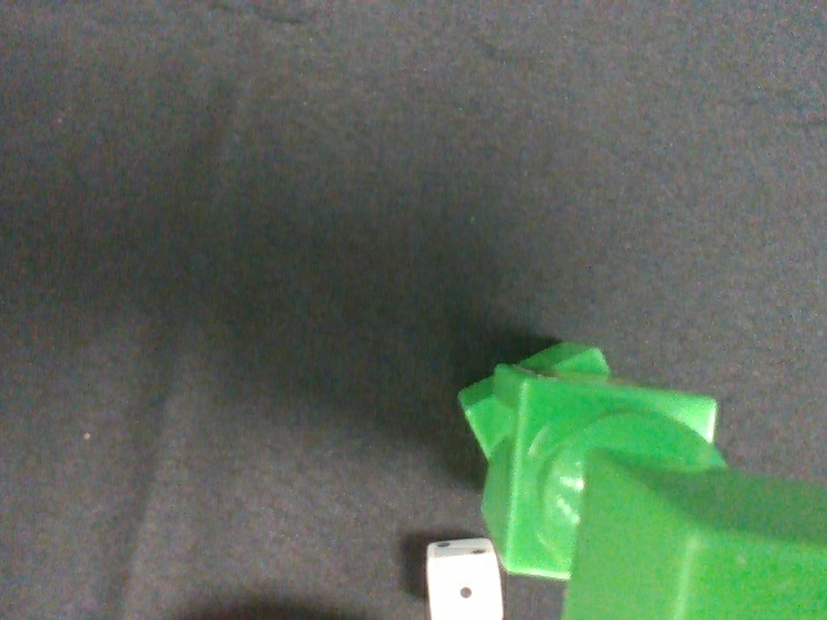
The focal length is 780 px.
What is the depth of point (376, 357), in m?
0.200
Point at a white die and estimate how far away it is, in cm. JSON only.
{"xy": [463, 567], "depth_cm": 18.4}
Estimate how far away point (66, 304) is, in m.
0.202
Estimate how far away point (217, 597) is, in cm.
20.1
